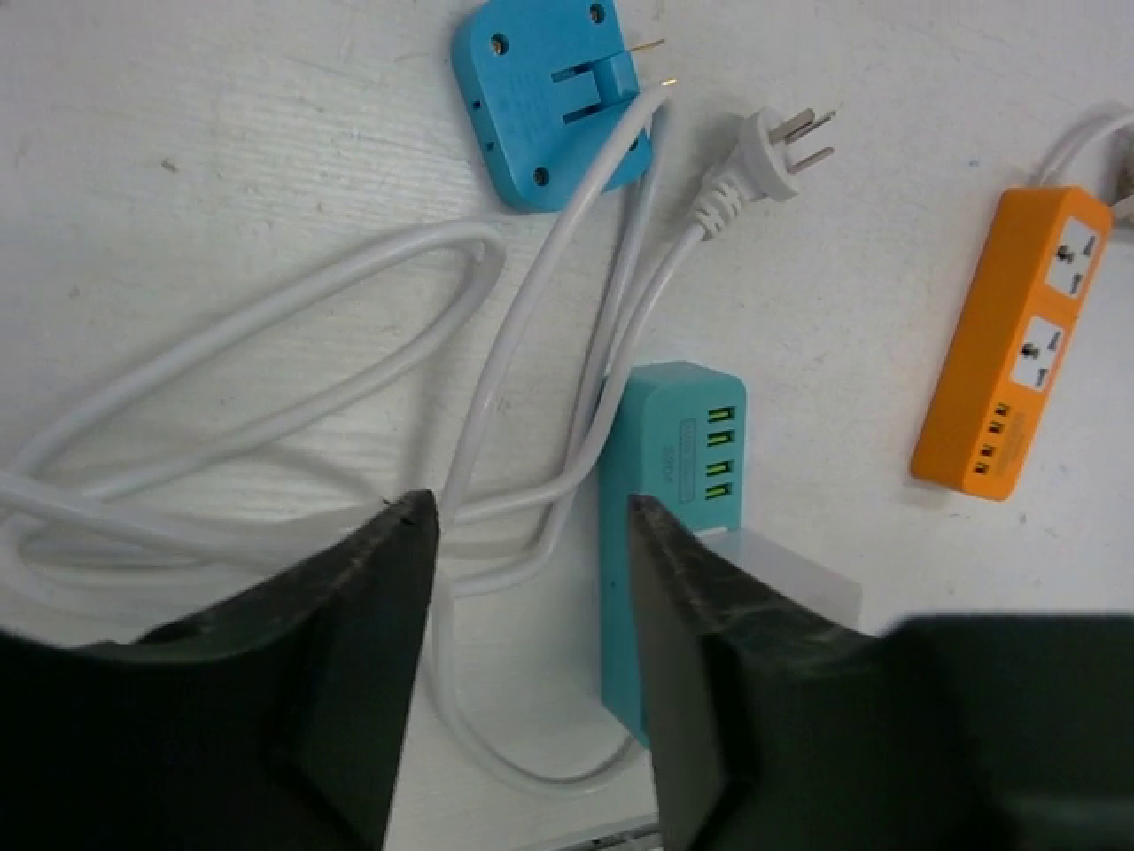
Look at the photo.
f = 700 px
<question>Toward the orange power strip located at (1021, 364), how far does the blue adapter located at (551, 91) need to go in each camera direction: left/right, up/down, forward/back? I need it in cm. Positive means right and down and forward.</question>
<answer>(+23.6, +7.4, +12.7)</answer>
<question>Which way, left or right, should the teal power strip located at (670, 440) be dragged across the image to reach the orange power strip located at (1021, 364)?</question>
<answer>right</answer>
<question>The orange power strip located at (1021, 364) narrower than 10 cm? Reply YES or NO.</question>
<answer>YES</answer>
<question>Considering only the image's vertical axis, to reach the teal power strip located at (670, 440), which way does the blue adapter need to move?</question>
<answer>down</answer>
